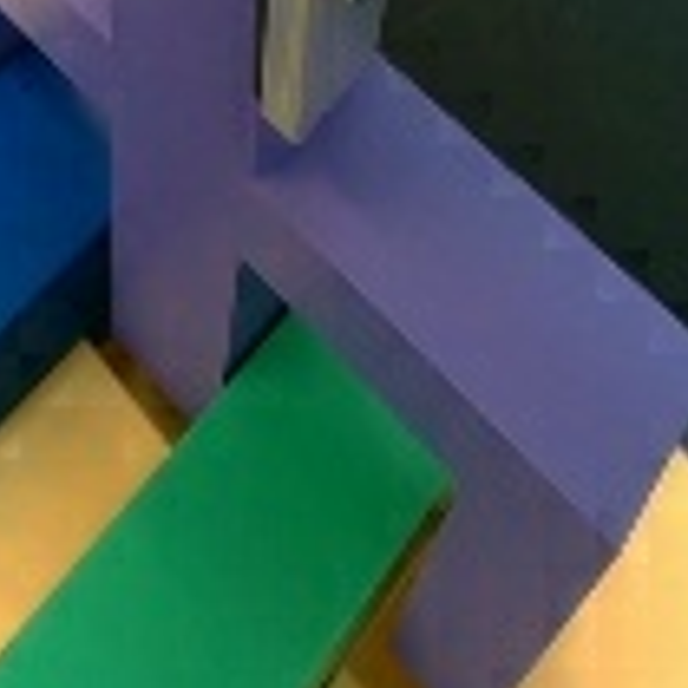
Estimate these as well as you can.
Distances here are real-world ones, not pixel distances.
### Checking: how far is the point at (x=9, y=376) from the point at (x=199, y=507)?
approximately 4.6 cm

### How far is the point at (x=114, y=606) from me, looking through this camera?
approximately 16.7 cm

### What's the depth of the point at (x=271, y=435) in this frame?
approximately 18.5 cm

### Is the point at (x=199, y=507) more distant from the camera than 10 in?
nope

